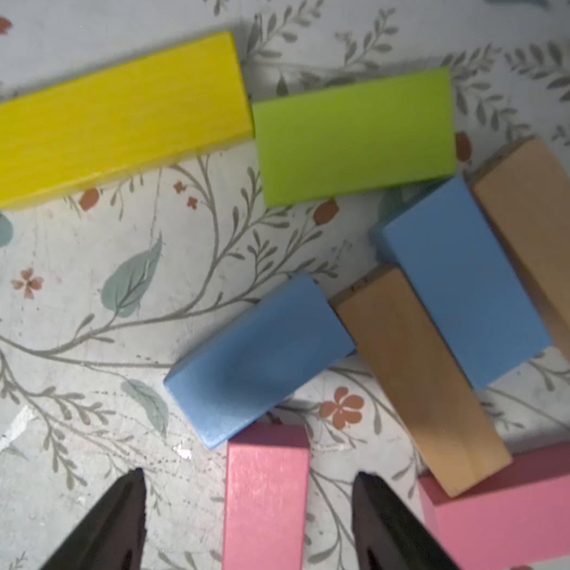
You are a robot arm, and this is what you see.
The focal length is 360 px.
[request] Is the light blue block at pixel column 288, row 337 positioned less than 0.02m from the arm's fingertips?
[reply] no
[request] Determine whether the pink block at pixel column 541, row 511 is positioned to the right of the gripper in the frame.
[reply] yes
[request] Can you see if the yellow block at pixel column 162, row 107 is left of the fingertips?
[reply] yes
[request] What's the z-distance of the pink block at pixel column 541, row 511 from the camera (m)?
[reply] 0.125m
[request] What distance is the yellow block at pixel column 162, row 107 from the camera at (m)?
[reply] 0.114m
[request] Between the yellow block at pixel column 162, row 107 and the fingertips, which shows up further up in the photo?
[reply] the yellow block at pixel column 162, row 107
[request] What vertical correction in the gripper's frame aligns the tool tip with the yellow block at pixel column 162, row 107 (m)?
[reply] up 0.084m
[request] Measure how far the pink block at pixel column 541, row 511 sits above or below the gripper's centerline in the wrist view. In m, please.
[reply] down 0.032m
